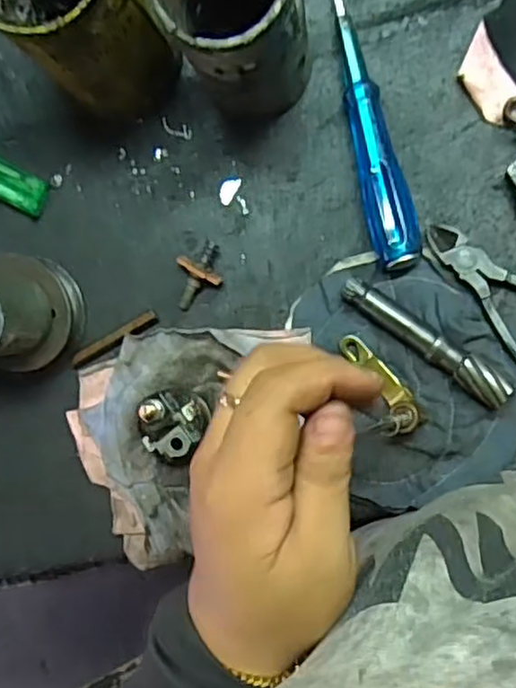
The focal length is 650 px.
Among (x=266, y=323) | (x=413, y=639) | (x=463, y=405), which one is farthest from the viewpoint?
(x=266, y=323)

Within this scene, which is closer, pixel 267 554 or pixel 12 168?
pixel 267 554

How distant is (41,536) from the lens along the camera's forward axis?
456 millimetres

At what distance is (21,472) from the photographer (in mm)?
462

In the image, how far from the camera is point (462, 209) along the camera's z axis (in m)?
0.400

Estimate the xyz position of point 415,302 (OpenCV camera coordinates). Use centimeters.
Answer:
(9.7, -2.4, 39.8)

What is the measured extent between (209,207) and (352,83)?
0.112m

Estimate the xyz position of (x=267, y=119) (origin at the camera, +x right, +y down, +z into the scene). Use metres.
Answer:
(0.008, -0.135, 0.426)

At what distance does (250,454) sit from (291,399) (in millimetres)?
22

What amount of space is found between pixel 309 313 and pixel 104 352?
0.140 m

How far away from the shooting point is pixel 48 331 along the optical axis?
0.432 m

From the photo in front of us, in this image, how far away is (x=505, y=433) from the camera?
387 millimetres

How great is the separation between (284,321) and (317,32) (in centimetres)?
17.1

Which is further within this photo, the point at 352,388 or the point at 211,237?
the point at 211,237

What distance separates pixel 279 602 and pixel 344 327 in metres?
0.226

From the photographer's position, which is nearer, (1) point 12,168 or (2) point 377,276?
(2) point 377,276

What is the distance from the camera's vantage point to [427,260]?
39.8 cm

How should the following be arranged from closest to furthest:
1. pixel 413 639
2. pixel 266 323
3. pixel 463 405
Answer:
1. pixel 413 639
2. pixel 463 405
3. pixel 266 323

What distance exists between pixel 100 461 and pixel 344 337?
0.188 metres

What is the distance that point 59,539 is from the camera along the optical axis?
17.77 inches

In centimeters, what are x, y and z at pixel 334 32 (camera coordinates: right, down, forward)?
(4.7, -18.1, 41.5)

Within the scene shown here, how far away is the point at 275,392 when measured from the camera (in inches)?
8.03

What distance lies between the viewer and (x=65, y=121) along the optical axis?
0.448m
